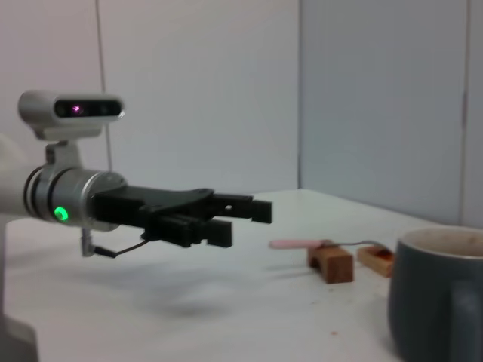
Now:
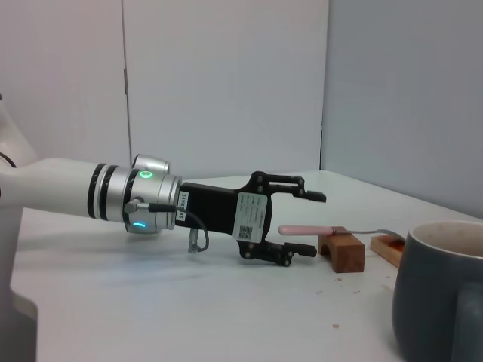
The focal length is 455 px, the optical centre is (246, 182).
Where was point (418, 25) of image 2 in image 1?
[388, 47]
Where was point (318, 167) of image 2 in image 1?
[297, 186]
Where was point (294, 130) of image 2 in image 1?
[273, 150]
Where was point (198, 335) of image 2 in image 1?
[201, 349]
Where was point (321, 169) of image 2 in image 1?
[299, 188]
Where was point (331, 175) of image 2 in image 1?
[310, 193]
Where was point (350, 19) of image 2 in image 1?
[322, 42]
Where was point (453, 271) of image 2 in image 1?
[445, 271]
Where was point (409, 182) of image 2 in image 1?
[386, 196]
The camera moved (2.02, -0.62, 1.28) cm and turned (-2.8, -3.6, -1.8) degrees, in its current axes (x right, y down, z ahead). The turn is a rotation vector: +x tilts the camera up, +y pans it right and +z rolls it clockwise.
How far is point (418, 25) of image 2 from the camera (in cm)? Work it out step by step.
Match in image 1: (388, 47)
Lens distortion: small
Without the rotation = (388, 47) rotated by (2.8, 3.6, 1.8) degrees = (427, 24)
Shift in x = 427 - 418 = 9 px, too small to triangulate
Estimated depth ~ 73.1 cm
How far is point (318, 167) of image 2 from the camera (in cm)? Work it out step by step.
Match in image 1: (297, 186)
Lens distortion: small
Without the rotation = (297, 186) rotated by (2.8, 3.6, 1.8) degrees = (326, 166)
Shift in x = 326 - 318 = 8 px, too small to triangulate
Estimated depth ~ 101.3 cm
